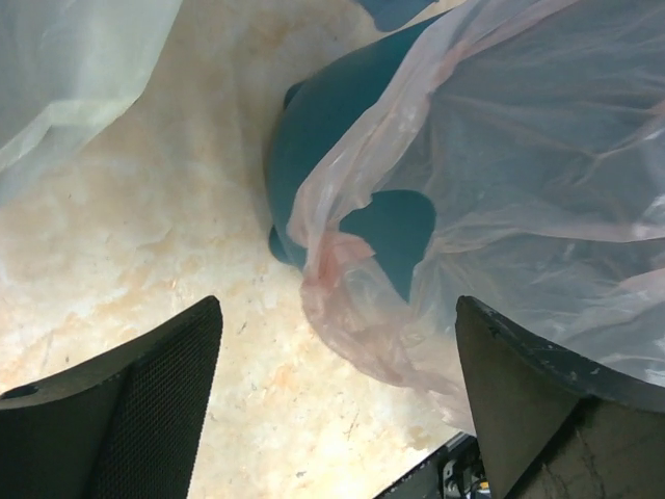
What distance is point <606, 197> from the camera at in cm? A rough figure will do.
14 cm.
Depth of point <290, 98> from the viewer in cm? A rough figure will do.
36 cm.
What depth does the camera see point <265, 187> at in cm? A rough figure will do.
35 cm.
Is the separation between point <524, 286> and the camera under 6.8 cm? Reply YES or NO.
NO.
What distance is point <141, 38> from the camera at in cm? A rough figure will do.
16 cm.
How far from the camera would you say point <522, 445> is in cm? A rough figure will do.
9 cm.
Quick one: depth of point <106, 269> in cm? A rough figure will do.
28 cm.
